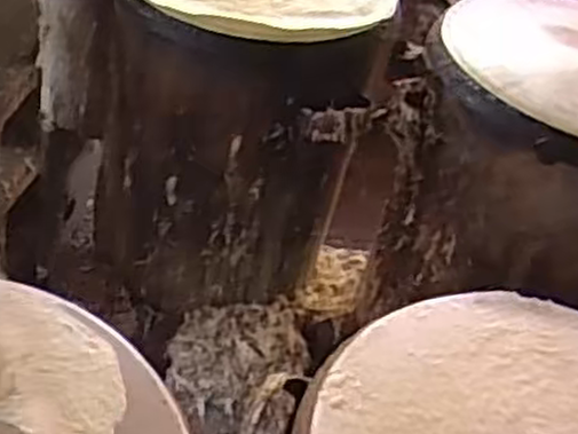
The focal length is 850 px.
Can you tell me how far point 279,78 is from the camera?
1.069 m

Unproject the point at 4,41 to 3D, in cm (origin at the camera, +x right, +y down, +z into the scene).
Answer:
(-36.4, -22.4, 105.3)

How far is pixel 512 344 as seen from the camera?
0.719m

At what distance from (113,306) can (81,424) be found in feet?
2.400

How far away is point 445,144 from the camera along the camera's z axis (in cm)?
109.0

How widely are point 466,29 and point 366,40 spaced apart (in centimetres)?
12.3

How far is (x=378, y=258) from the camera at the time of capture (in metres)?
1.283

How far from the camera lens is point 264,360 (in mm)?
1242

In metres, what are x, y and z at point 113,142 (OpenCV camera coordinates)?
(-0.258, -0.109, 1.234)

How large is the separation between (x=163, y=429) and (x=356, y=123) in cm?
61.3

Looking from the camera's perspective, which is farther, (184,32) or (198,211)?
(198,211)

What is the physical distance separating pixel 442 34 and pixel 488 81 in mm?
107

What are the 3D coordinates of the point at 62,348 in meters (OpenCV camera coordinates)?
(-0.168, 0.098, 0.623)

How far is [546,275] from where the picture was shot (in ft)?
3.550

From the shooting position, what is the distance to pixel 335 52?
107.8 cm

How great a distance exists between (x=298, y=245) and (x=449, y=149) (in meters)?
0.311

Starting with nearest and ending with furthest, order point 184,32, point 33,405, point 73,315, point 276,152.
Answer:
1. point 33,405
2. point 73,315
3. point 184,32
4. point 276,152

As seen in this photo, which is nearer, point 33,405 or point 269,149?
point 33,405

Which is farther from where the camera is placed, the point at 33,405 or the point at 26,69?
the point at 26,69

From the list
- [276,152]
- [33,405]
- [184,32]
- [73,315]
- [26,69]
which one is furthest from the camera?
[26,69]

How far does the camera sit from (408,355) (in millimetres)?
690

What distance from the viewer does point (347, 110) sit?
1108mm

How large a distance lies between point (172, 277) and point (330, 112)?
37.0cm
